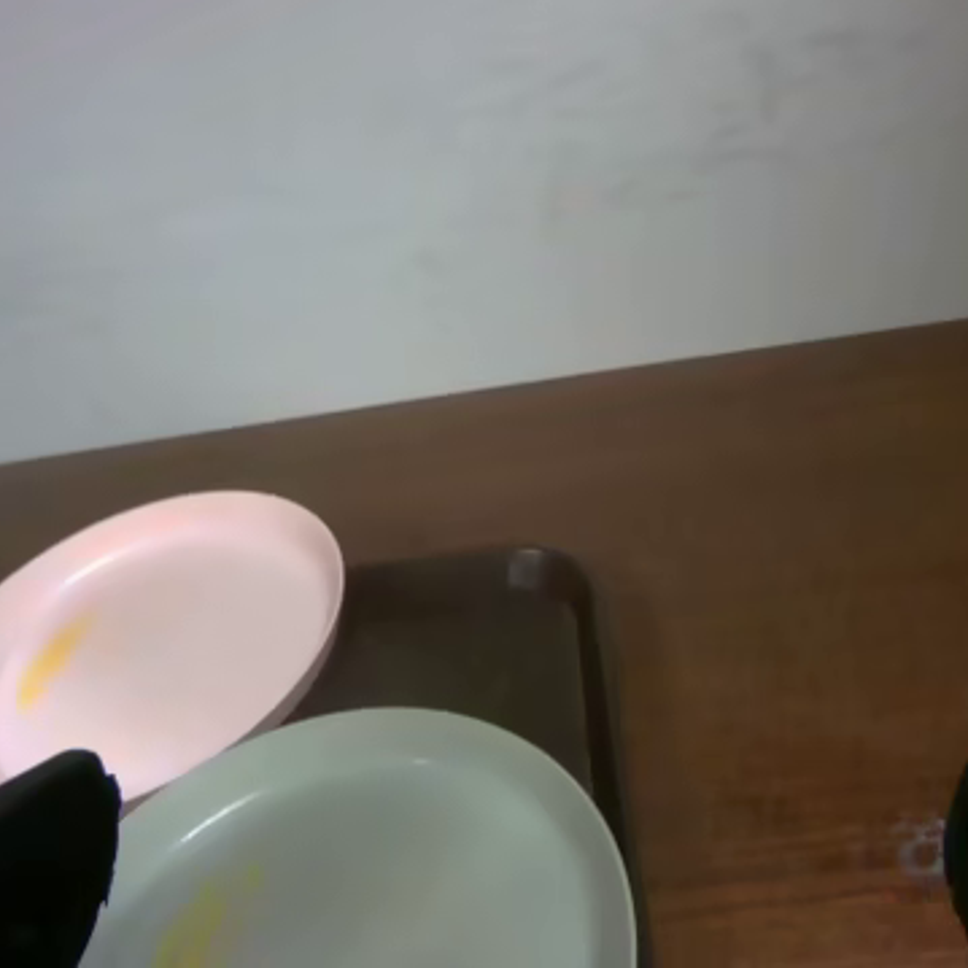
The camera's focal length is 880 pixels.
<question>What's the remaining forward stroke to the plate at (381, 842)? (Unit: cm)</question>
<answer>14.4</answer>
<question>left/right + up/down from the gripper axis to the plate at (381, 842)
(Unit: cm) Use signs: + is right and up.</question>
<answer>[-4.9, -16.1]</answer>
